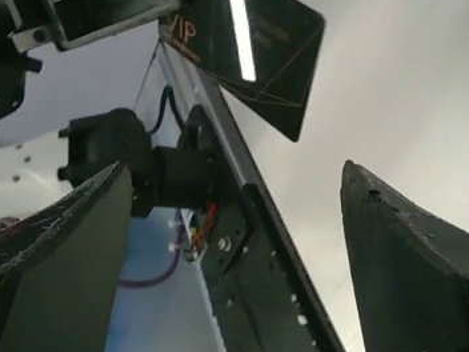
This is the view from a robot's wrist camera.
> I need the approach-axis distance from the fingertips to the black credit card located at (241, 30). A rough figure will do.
0.06 m
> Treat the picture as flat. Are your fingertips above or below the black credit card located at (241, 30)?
below
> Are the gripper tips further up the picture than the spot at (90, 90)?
no
